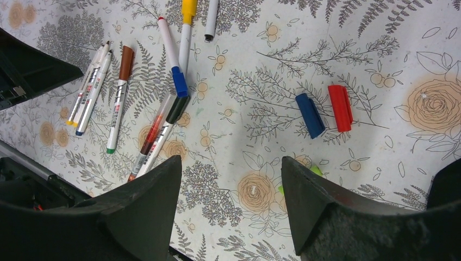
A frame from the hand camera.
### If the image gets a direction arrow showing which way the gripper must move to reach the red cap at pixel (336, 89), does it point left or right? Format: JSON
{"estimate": "right"}

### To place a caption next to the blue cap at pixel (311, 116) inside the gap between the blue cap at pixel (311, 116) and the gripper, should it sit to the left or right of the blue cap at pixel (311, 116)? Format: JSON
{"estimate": "left"}

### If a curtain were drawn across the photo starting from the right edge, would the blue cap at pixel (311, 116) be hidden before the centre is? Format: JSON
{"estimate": "yes"}

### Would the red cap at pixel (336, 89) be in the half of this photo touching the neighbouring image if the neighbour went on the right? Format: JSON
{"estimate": "yes"}

